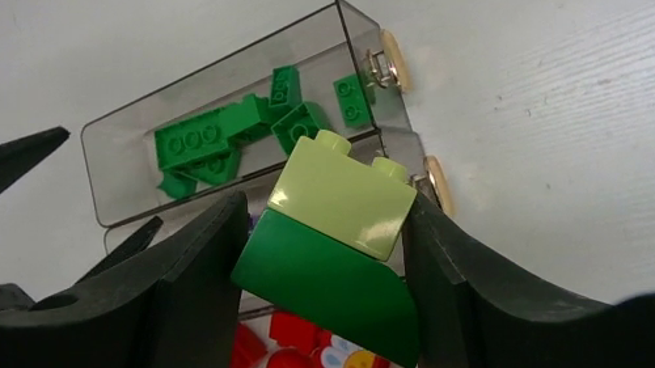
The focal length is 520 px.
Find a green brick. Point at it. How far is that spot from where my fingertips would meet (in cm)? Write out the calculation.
Where the fingertips would meet: at (326, 201), depth ≈ 14.9 cm
Green brick: at (291, 265), depth ≈ 11.8 cm
Ahead = object depth - fingertip depth = 11.8 - 14.9 = -3.1 cm
Right of the fingertips ≈ -0.7 cm
Down from the fingertips ≈ 1.0 cm
Total distance = √(ahead² + right² + down²) = √((-3.1)² + (-0.7)² + 1.0²) = 3.3 cm
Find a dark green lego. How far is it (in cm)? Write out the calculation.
Position in the image: (305, 121)
Edges: (278, 139), (323, 110)
Apparent size = √((323 - 278)² + (139 - 110)²) = 54 px
Physical size ≈ 3.6 cm
Depth = focal length · physical size / apparent size = 520 · 3.6 / 54 = 34.7 cm
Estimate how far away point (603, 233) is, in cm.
28.6
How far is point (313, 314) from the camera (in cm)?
11.5
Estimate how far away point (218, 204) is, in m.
0.13
